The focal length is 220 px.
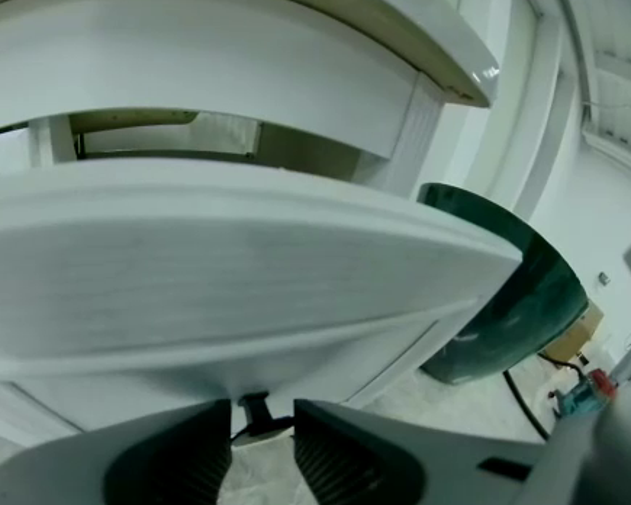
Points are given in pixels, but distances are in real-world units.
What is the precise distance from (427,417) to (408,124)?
3.235 ft

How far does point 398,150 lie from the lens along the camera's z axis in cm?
22.1

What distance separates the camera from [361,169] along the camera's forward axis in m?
0.26

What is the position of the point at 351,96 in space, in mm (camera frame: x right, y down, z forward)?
(33, -124, 166)

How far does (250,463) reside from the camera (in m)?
0.37

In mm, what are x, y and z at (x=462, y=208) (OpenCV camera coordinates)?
(398, -129, 576)

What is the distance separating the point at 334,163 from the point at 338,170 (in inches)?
0.61

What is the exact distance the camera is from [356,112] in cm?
17.7

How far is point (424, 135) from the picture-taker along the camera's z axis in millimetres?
222

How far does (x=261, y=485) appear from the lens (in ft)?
1.11

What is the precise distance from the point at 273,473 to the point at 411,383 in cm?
67.2

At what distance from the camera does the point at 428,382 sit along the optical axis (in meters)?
0.85

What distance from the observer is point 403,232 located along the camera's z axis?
7.5cm

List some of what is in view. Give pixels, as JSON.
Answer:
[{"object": "dark green round tub", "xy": [512, 302]}]
